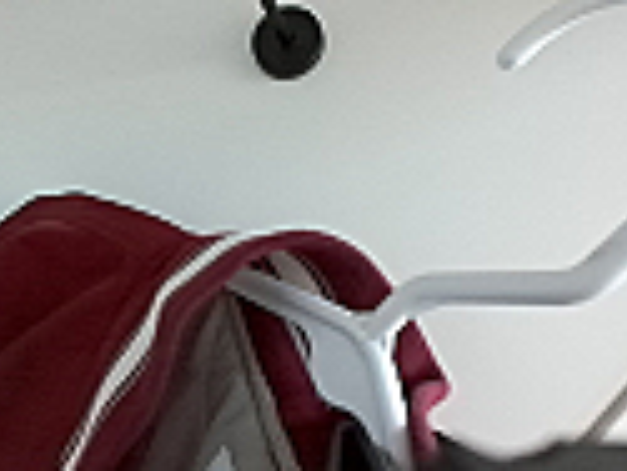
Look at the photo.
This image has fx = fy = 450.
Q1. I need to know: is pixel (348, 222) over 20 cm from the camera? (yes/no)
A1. yes

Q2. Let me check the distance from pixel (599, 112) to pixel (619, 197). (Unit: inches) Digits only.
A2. 1.9

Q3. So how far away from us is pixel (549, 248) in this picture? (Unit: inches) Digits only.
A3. 10.1

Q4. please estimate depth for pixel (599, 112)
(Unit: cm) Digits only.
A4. 26.0

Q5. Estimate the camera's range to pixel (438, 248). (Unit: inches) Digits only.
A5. 10.3

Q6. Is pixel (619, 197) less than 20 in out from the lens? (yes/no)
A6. yes

